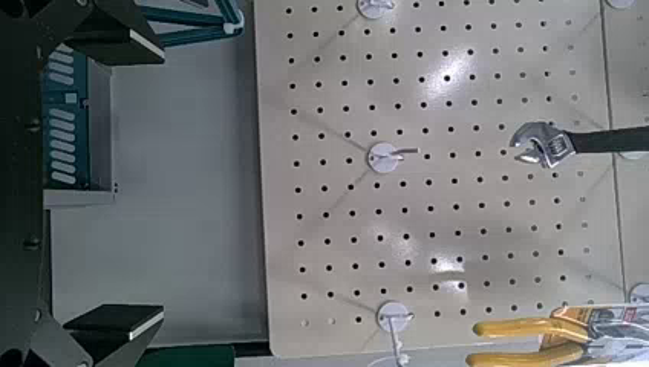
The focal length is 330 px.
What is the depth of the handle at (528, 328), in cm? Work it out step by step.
Real size ≈ 9.4 cm
Opposite edges: (476, 325), (586, 332)
Size in pixels = √((586 - 476)² + (332 - 325)²) = 110 px
Depth = focal length × real size / size in pixels = 330 × 9.4 / 110 = 28.2 cm
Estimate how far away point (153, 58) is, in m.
0.122
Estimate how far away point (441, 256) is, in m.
0.364
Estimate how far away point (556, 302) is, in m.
0.365
